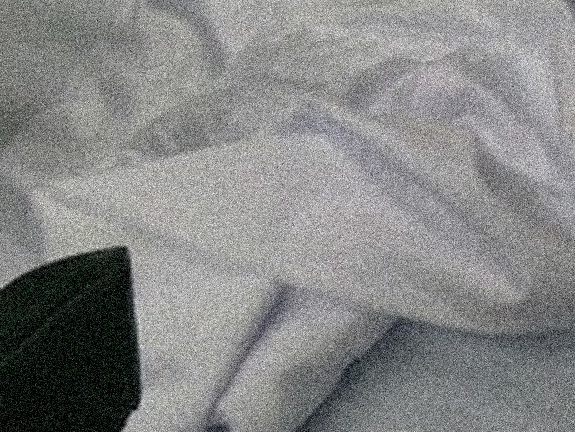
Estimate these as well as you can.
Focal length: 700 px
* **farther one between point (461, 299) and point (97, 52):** Point (97, 52).
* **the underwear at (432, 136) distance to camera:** 7.5 in.
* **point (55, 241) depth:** 8.6 in.
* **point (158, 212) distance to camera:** 8.1 in.
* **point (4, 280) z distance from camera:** 11.0 in.
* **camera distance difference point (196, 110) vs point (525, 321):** 4.8 in.
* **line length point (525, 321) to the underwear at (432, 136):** 2.2 in.
